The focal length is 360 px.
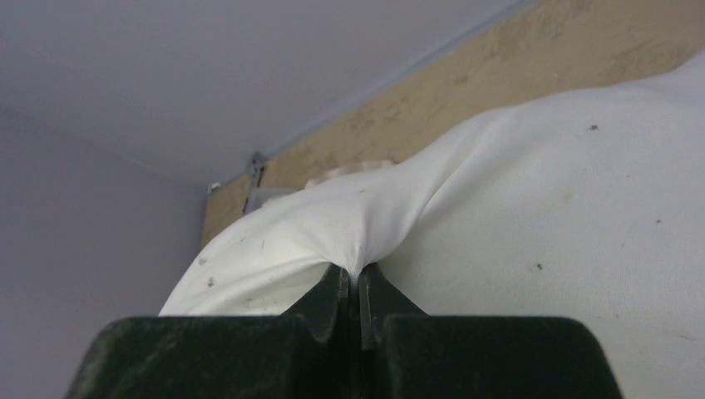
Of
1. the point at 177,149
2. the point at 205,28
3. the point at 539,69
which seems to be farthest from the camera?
the point at 177,149

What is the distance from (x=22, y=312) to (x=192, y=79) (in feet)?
1.607

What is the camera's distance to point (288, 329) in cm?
3.6

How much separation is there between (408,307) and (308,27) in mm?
590

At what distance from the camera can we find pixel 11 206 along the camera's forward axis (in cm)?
64.0

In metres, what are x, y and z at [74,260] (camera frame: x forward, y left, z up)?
(0.684, 0.547, -0.107)

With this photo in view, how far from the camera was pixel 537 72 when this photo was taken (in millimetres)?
487

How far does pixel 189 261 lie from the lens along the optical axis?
866 millimetres

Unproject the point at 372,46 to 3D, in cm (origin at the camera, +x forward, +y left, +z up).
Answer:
(61.9, -2.3, 27.3)

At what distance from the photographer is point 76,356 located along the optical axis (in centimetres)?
63.5

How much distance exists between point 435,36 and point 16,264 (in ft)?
2.695

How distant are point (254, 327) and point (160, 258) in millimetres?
901

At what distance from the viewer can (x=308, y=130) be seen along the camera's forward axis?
76.5cm

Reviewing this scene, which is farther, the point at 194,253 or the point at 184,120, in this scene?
the point at 194,253

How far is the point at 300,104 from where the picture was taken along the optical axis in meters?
0.726

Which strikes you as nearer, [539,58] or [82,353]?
[539,58]

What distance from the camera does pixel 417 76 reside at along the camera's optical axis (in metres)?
0.624
